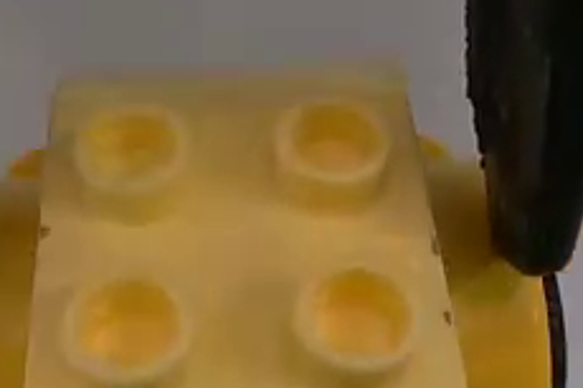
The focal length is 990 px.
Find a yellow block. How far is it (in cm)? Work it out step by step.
Pixel: (247, 366)
Endpoints: (32, 313), (450, 300)
Size in the image = √((450 − 32)² + (313 − 300)²) = 418 px
Physical size ≈ 3.1 cm
Distance from the camera = focal length × physical size ÷ size in the image = 990 × 3.1 ÷ 418 = 7.3 cm
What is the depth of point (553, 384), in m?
0.091
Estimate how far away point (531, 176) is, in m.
0.076
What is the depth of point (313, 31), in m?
0.147
